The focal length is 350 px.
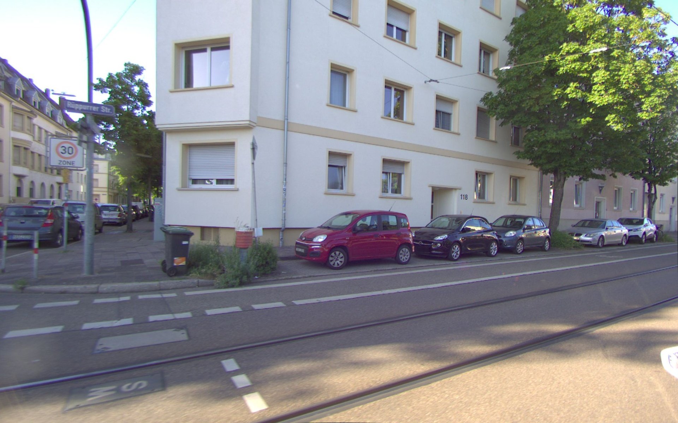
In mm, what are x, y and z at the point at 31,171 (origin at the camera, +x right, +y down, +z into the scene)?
(-35330, -4689, 39569)

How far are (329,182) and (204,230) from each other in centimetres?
481

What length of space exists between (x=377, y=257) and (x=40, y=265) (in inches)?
335

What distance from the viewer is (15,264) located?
7854mm

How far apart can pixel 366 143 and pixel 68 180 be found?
190 feet

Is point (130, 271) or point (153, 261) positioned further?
point (153, 261)

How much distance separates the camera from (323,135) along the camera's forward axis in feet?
42.0

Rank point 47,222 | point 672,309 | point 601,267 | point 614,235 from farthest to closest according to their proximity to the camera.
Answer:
point 614,235 → point 47,222 → point 601,267 → point 672,309

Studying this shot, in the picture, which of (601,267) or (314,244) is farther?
(601,267)

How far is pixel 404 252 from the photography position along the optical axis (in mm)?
10471

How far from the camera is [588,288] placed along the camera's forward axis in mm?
6932

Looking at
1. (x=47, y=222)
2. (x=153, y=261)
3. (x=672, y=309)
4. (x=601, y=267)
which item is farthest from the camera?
(x=47, y=222)

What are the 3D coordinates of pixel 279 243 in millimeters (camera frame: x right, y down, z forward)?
(-2132, 963, 12016)

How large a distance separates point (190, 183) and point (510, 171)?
54.6 ft

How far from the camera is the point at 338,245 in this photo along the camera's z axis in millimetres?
9107

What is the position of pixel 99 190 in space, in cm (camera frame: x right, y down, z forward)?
(-5562, -514, 7969)

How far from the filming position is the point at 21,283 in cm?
583

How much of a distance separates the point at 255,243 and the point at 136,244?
228 inches

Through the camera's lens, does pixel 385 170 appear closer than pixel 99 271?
No

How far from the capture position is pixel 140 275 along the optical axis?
678cm

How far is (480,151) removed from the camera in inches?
710

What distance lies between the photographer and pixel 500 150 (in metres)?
19.0

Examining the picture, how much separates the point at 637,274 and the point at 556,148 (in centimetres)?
776
